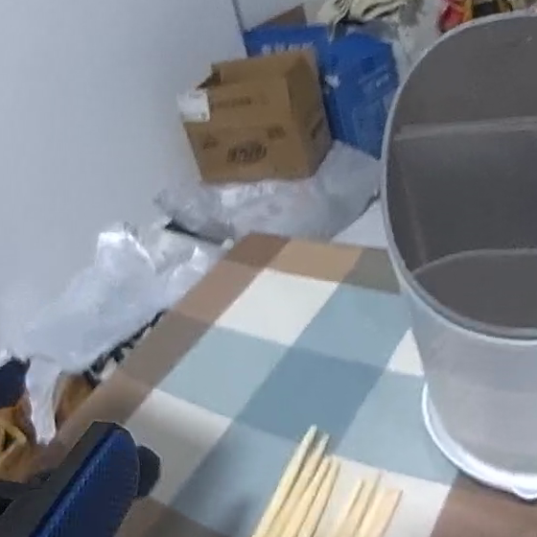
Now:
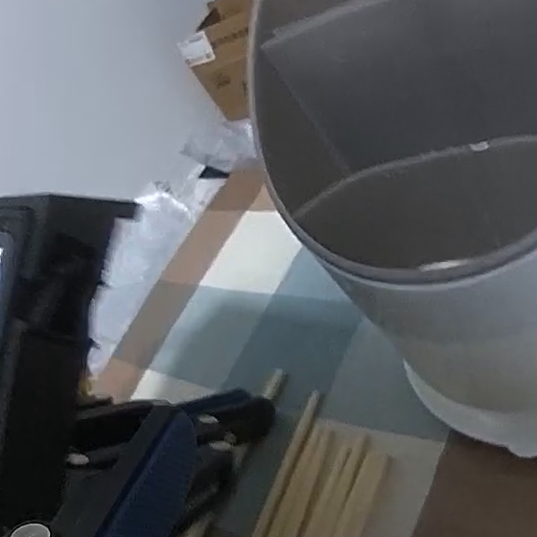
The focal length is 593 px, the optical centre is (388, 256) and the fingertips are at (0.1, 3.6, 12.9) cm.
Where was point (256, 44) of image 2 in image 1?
[390, 135]
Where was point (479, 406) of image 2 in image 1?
[498, 451]
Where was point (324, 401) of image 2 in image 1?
[336, 440]
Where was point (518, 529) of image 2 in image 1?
out of view
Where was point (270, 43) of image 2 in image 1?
[399, 137]
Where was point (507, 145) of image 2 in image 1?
out of view
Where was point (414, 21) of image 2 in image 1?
[514, 150]
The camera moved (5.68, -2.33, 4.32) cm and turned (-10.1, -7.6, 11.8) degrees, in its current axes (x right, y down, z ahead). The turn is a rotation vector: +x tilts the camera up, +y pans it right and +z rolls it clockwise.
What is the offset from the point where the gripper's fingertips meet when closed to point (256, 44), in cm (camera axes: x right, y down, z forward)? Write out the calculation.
Match in image 1: (390, 135)
Lens distortion: large, but it has little effect on this depth
With the camera's turn undone = (390, 135) rotated by (10.1, 7.6, -11.8) degrees = (433, 14)
Parallax in x = 433 − 256 = 177 px
Pixels from centre = 433 − 388 = 45 px
Depth = (focal length × move right − pixels from centre × move ahead) ÷ parallax = (593 × 5.68 − 45 × 4.32) ÷ 177 = (3368.24 − 194.4) ÷ 177 = 3173.84 ÷ 177 = 17.9 cm
Right of the camera ≈ -4.3 cm
Down from the camera ≈ -6.9 cm
Offset = (right, down, depth) − fingertips = (-4.3, -6.9, 17.9) − (0.1, 3.6, 12.9) = (-4.4, -10.5, 5.0) cm
Between the fingers? no
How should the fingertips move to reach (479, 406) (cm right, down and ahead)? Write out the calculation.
Match in image 1: (498, 451)
Lens distortion: large, but it has little effect on this depth
With the camera's turn undone = (498, 451) rotated by (10.1, 7.6, -11.8) degrees = (603, 312)
Parallax in x = 603 − 479 = 124 px
Pixels from centre = 603 − 388 = 215 px
Depth = (focal length × move right − pixels from centre × move ahead) ÷ parallax = (593 × 5.68 − 215 × 4.32) ÷ 124 = (3368.24 − 928.8) ÷ 124 = 2439.44 ÷ 124 = 19.7 cm
Right of the camera = (x − centre x) × depth ÷ focal length = (479 − 388) × 19.7 ÷ 593 = 3.0 cm
Down from the camera = (y − centre y) × depth ÷ focal length = (406 − 256) × 19.7 ÷ 593 = 5.0 cm
Offset = (right, down, depth) − fingertips = (3.0, 5.0, 19.7) − (0.1, 3.6, 12.9) = (2.9, 1.4, 6.8) cm
Between the fingers? no
